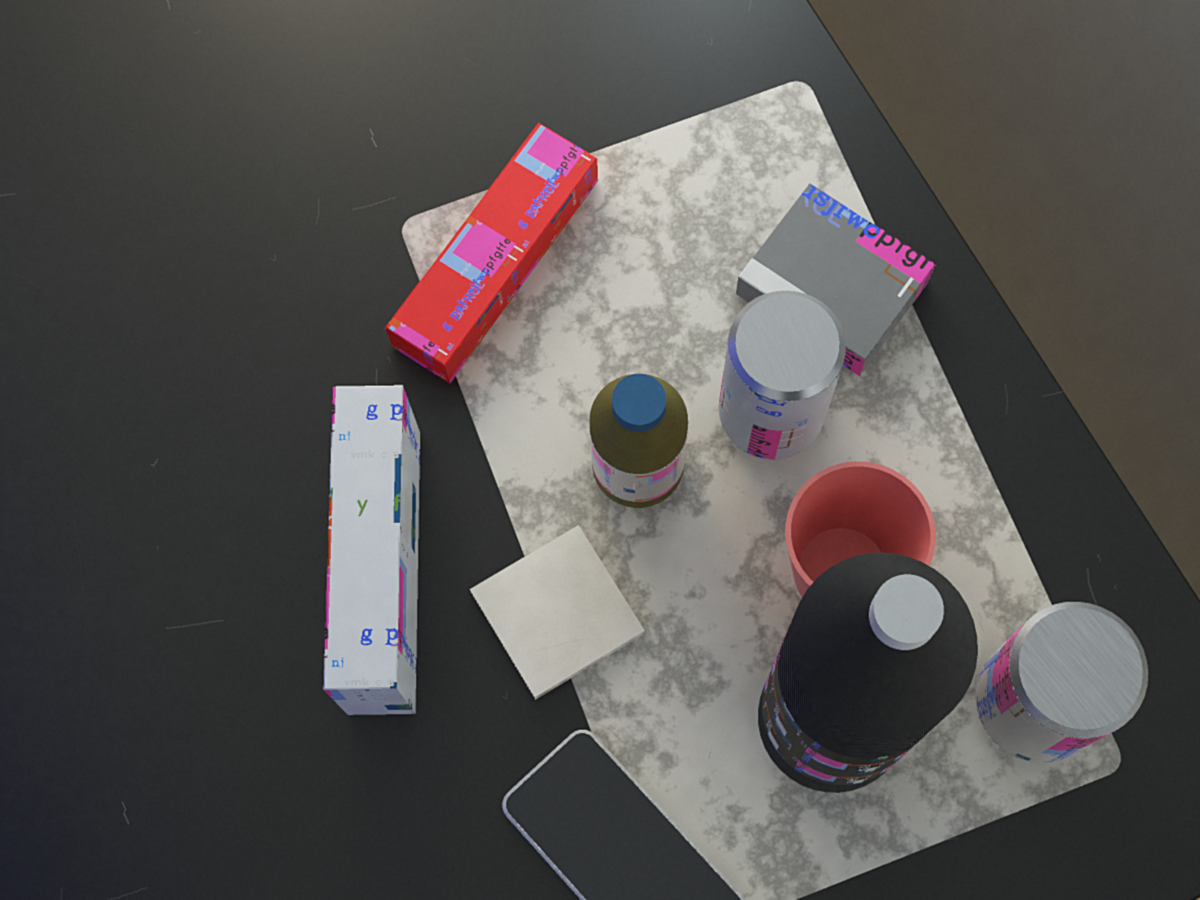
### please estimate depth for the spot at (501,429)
Around 113.8 cm.

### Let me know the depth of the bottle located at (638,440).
Around 102.5 cm.

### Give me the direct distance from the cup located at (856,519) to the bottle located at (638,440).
Around 15.8 cm.

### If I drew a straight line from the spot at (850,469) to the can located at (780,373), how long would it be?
Around 6.9 cm.

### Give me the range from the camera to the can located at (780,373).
Around 101.7 cm.

